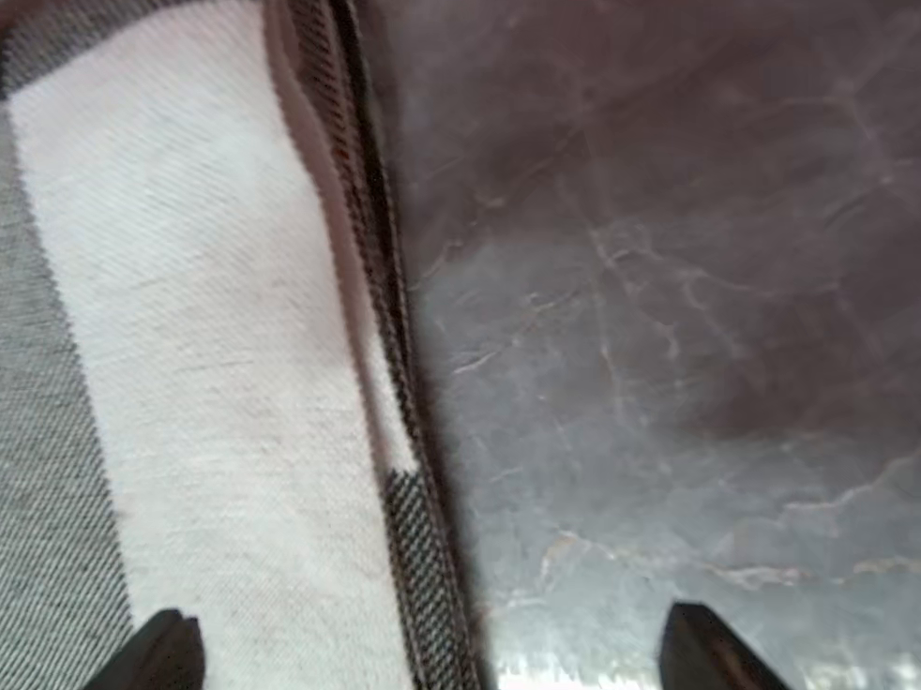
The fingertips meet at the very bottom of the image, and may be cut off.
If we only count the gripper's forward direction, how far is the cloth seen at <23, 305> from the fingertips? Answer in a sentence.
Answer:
Only counting the approach direction, the cloth seen at <23, 305> is forward of the fingertip plane by 8.5 cm.
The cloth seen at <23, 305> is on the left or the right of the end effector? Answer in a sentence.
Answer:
To bring the tool in line with the cloth seen at <23, 305>, nudge it left.
